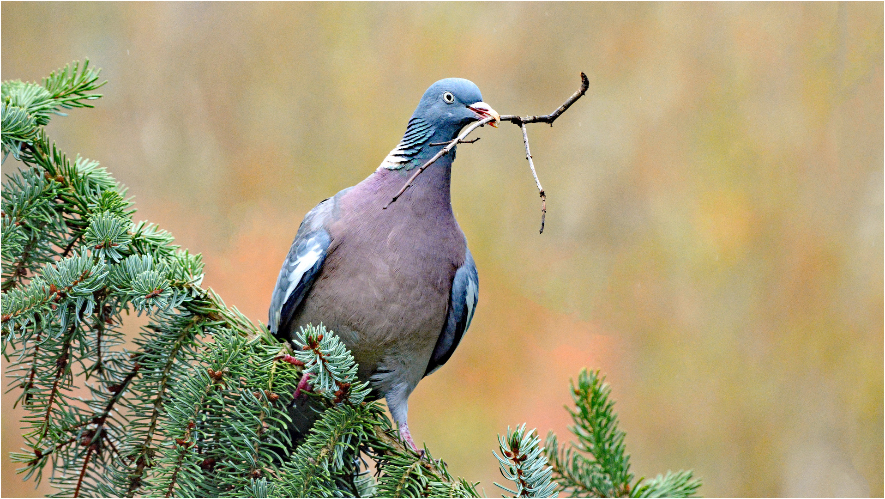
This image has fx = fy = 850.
1. Please tell me whether the wood pigeon or the thin bare stick at (439,156) is farther from the camera.
the wood pigeon
2. What's the actual width across the wood pigeon?
around 0.163 m
